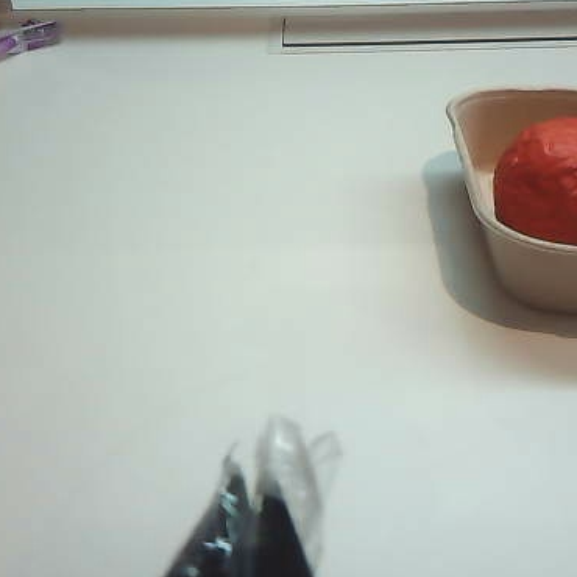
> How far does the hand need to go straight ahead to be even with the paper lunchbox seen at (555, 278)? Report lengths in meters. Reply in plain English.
Along where the gripper points, the separation between its tips and the paper lunchbox seen at (555, 278) is 0.208m.
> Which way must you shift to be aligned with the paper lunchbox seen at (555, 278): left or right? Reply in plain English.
Compared with the jaws, the paper lunchbox seen at (555, 278) is off to the right.
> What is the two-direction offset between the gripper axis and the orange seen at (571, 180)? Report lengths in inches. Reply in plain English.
To line the gripper up with the orange seen at (571, 180) in its own frame, it should move 5.0in right and 2.6in down.
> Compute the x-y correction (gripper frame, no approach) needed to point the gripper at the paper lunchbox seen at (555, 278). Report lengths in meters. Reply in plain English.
Aligning the claw with the paper lunchbox seen at (555, 278) in the tool frame takes 0.116m right and 0.101m down.
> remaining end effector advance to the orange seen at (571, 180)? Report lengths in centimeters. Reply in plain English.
The remaining forward travel before the fingers are even with the orange seen at (571, 180) is 24.0cm.
